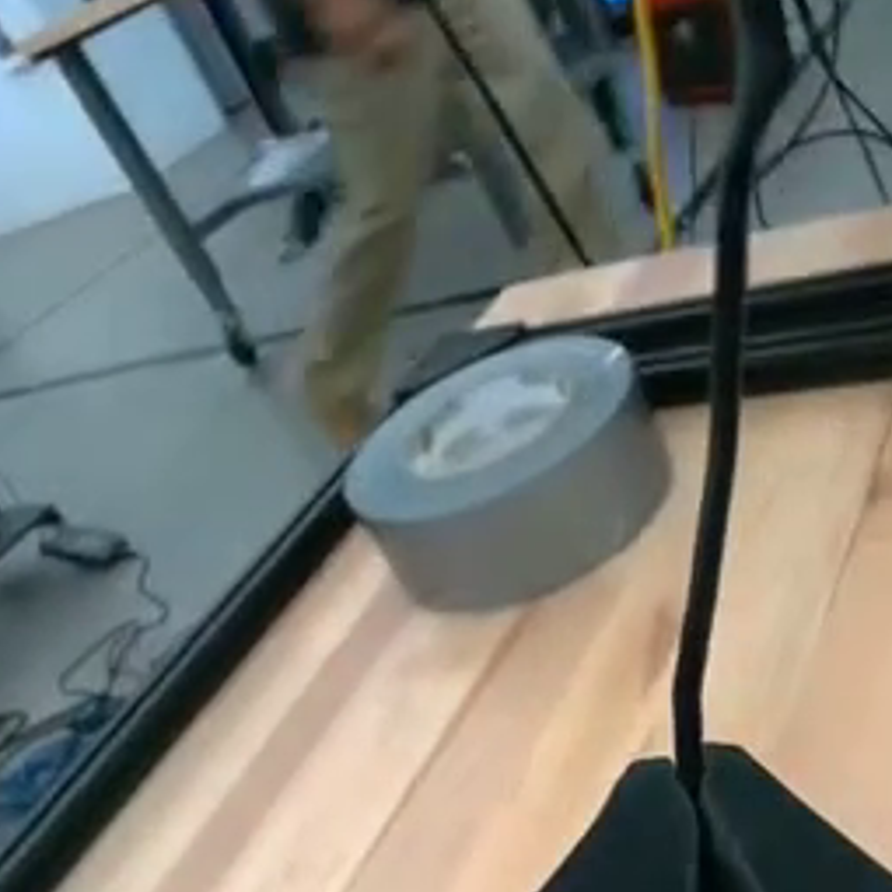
the grey tape roll at (508, 473) width (real) (cm):
12
